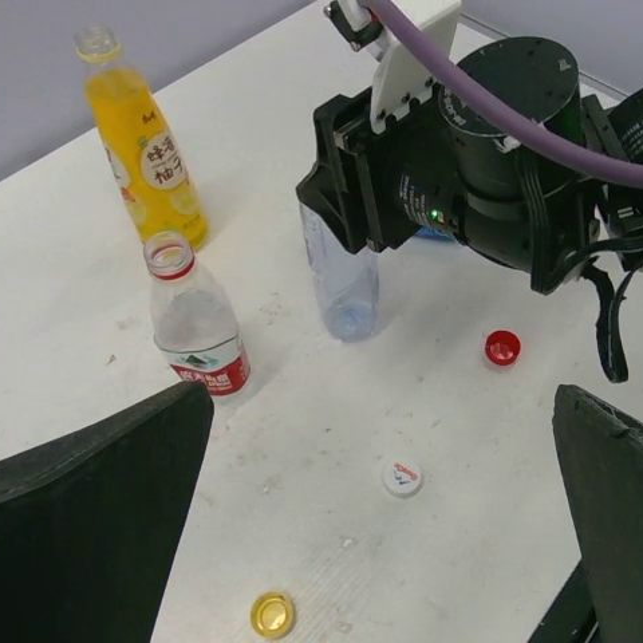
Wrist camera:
Seen from the camera, in which direction would pushing the white cap near (401, 469) sideways first bring it nearer to the red cap near (504, 344): left or right? Answer in JSON.
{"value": "right"}
Hand placement for shoving the red cap near (504, 344) away from the gripper: right or left side of it, from the camera's view? Answer in JSON.
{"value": "left"}
If the bottle near (141, 146) is dragged toward the white cap near (401, 469), which side of the bottle near (141, 146) trails, right or left? Answer in JSON.
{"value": "left"}
